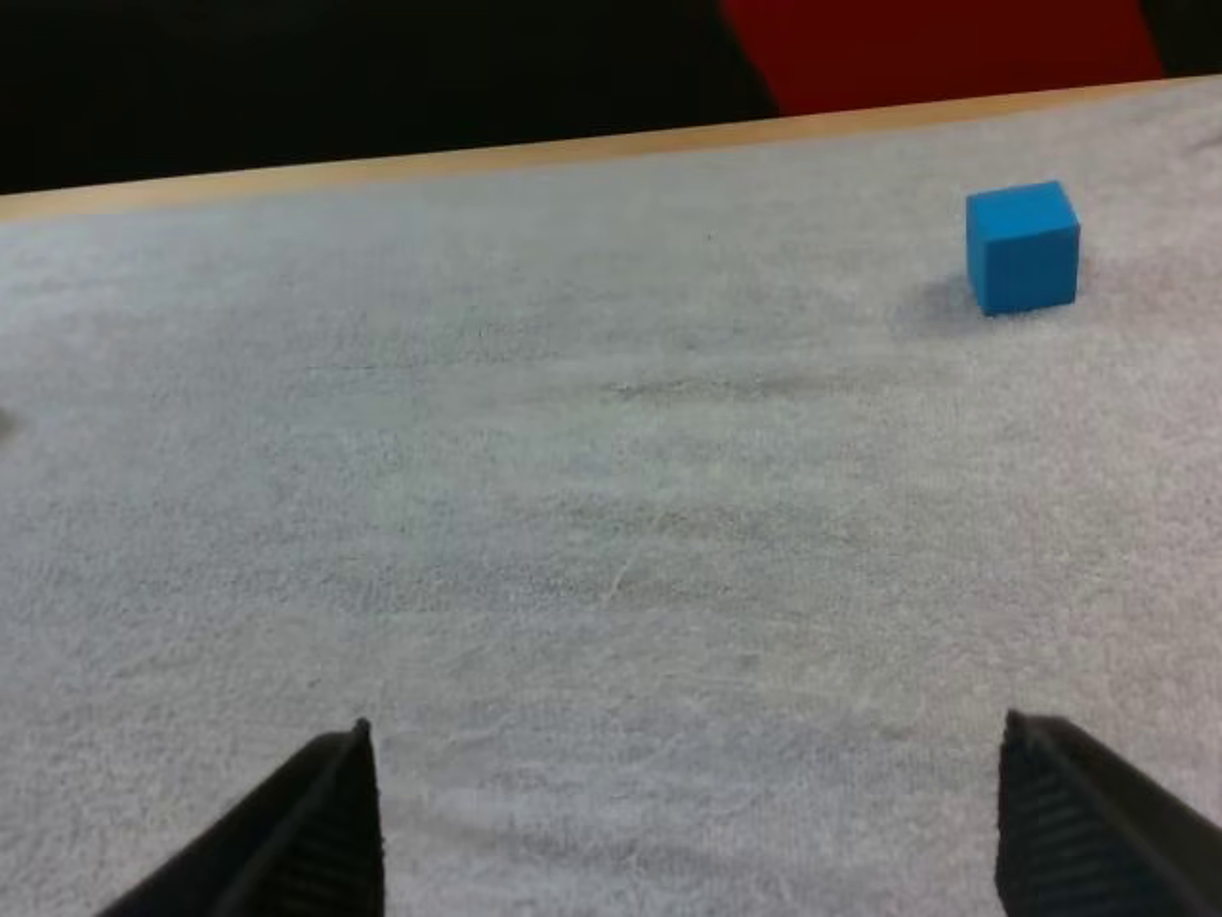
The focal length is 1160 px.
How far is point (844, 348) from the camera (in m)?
0.518
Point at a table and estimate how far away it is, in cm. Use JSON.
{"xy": [474, 174], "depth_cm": 72.5}
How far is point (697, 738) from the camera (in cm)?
38.3
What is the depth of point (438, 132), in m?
1.014
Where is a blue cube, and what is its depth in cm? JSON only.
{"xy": [1024, 245], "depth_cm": 49.4}
